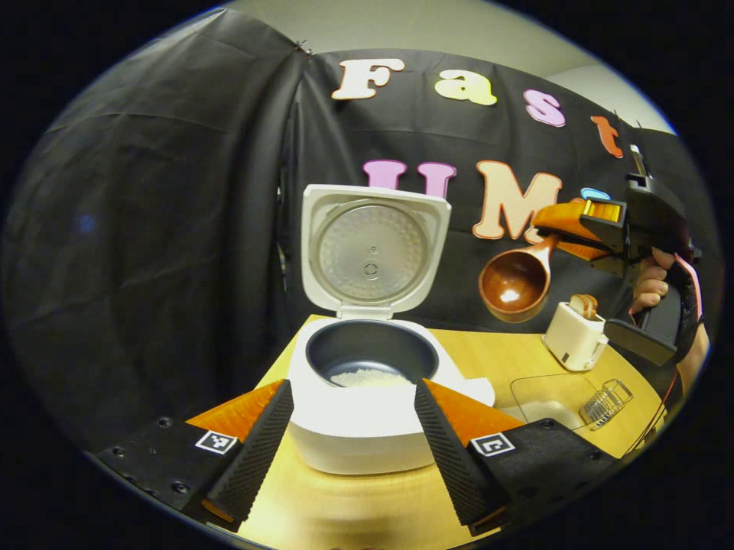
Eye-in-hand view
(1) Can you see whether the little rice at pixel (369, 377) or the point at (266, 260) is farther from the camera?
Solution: The point at (266, 260)
